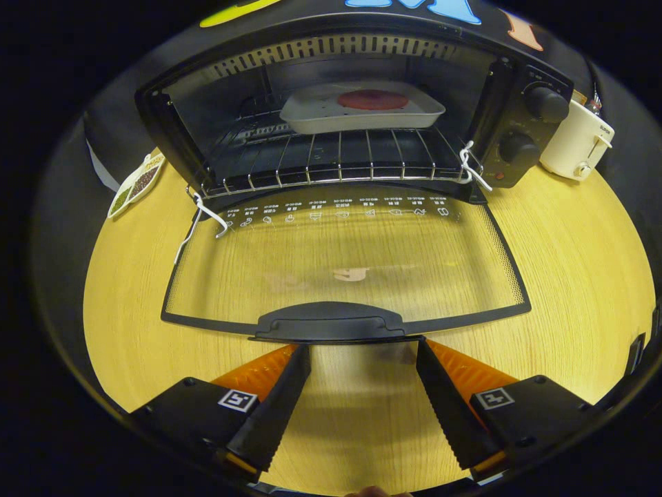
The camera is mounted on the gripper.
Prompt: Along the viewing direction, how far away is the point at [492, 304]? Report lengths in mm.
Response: The depth is 143mm.

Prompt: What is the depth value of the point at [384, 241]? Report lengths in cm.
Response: Roughly 18.8cm from the viewpoint.

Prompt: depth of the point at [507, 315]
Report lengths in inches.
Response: Roughly 3.9in from the viewpoint.

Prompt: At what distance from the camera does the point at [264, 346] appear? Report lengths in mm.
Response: 153mm.

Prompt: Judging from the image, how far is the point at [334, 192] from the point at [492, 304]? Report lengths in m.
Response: Estimated: 0.192m.

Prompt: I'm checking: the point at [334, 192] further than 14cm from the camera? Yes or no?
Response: Yes.

